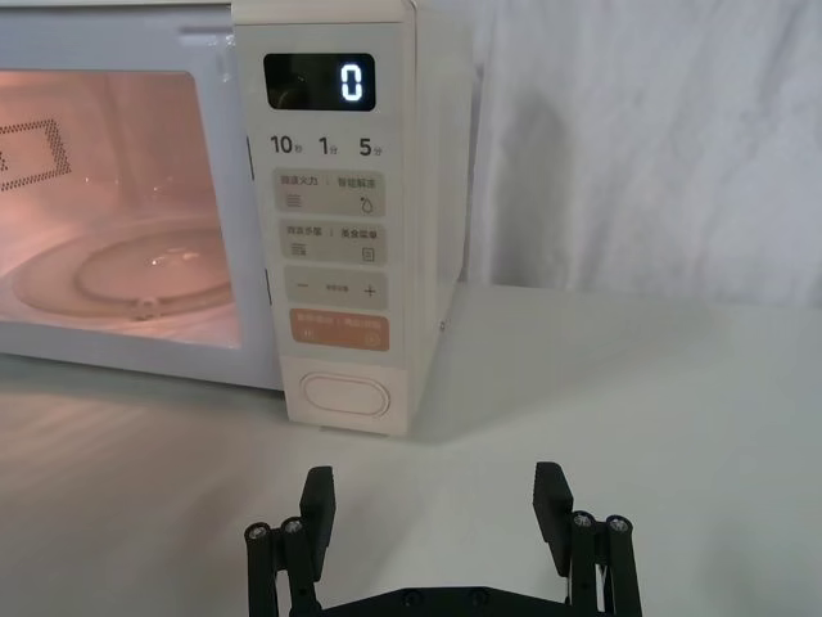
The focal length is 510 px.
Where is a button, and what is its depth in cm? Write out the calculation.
Location: (332, 392)
Edges: (301, 388), (389, 400)
Span in the image = √((389 − 301)² + (400 − 388)²) = 89 px
True span ≈ 5.7 cm
Distance = focal length × true span / span in the image = 510 × 5.7 / 89 = 32.7 cm
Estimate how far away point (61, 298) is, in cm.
41.1
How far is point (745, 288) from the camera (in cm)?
57.9
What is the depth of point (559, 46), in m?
0.509
